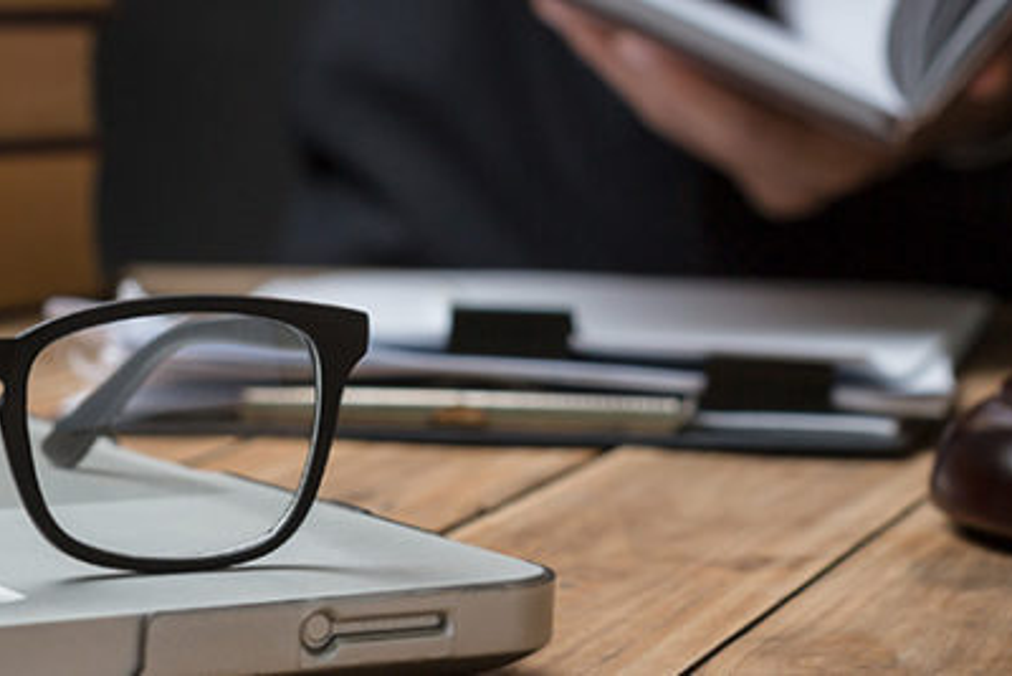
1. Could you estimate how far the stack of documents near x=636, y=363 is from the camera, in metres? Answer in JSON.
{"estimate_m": 0.915}
